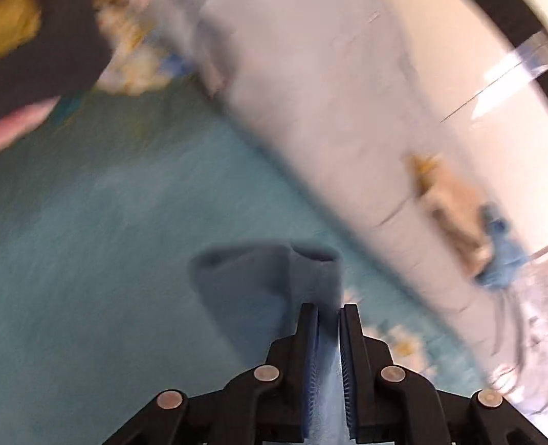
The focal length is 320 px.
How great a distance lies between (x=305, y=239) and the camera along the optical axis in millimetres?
313

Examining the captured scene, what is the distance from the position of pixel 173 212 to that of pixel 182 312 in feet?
0.262

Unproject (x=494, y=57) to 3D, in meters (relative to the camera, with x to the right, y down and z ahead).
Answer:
(0.708, -0.571, 0.747)

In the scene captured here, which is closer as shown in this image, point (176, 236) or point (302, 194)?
point (176, 236)

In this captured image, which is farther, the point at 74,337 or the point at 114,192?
the point at 114,192

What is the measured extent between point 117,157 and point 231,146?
12.3cm

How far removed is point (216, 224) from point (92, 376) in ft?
0.516

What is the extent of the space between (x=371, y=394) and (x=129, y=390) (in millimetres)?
159

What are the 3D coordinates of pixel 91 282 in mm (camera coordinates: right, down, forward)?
(-123, 38, 181)

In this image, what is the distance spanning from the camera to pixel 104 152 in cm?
23.0

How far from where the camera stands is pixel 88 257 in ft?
0.614

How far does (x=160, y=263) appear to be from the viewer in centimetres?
21.7

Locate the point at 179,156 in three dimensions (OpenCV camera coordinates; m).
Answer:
(-0.088, -0.060, 0.274)

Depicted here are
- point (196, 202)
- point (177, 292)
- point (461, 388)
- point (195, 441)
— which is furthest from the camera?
point (461, 388)

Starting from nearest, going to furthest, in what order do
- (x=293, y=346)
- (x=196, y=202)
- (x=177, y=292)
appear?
(x=293, y=346), (x=177, y=292), (x=196, y=202)

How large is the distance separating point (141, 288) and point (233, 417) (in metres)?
0.160

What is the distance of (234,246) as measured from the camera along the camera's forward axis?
0.261m

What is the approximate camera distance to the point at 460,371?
0.345 m

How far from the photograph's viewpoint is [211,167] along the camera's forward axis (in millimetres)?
290

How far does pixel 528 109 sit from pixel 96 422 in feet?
4.211

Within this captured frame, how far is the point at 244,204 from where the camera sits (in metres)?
0.291

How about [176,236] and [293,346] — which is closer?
[293,346]

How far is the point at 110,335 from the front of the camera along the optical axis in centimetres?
17.2
